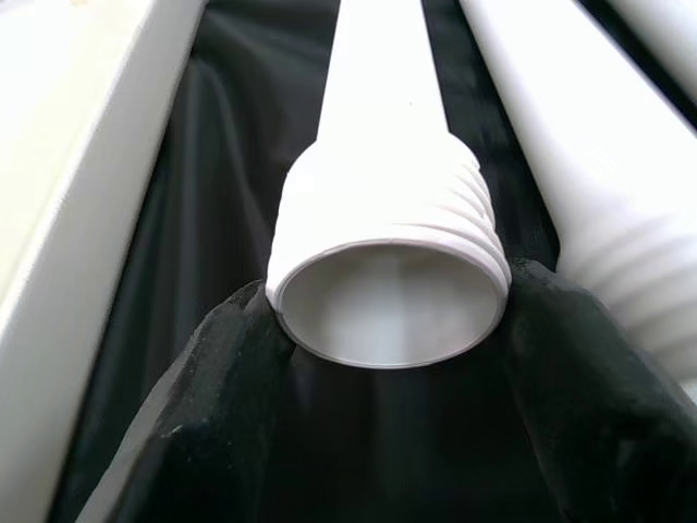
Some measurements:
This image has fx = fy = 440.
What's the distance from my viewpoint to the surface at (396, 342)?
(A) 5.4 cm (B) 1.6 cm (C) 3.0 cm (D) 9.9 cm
D

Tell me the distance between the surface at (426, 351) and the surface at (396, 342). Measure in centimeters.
0.7 cm

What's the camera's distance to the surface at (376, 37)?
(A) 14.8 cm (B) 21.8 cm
A

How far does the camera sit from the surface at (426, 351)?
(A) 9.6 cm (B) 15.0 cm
A

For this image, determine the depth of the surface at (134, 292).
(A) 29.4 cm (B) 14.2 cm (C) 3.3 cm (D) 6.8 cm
B

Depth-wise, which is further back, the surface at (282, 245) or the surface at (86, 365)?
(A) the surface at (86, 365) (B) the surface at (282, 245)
A

